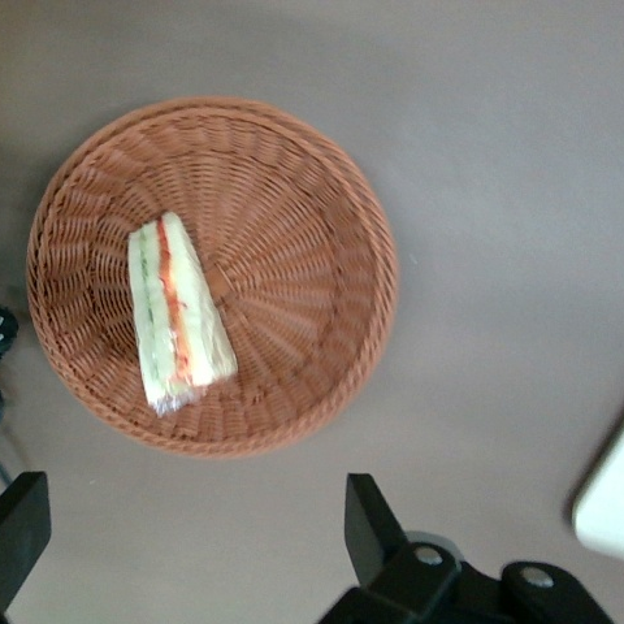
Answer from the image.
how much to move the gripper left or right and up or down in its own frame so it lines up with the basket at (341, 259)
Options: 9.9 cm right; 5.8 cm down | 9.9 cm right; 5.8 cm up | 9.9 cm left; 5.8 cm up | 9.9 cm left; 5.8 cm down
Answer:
9.9 cm right; 5.8 cm up
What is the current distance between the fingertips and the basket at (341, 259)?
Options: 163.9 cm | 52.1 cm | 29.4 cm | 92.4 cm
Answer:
29.4 cm
